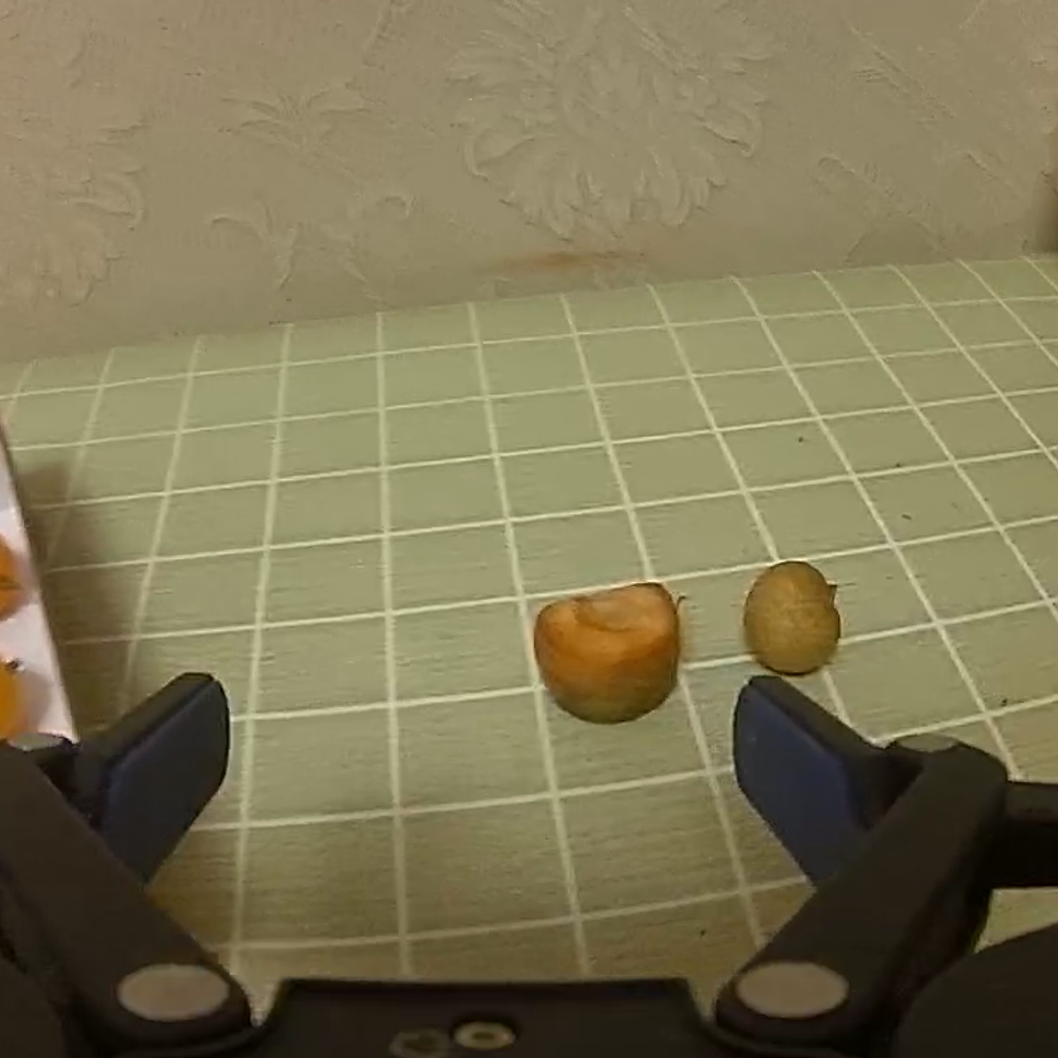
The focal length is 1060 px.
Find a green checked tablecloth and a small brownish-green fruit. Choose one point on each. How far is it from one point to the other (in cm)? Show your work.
Green checked tablecloth: at (1006, 502), depth ≈ 31.5 cm
Small brownish-green fruit: at (791, 616), depth ≈ 25.5 cm
Offset across the image ≈ 9.6 cm
Depth offset = 31.5 - 25.5 = 6.0 cm
Distance = √(offset across the image² + depth offset²) = √(9.6² + 6.0²) = 11.3 cm
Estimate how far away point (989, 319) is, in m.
0.408
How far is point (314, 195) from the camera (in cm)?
43.3
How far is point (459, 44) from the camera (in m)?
0.405
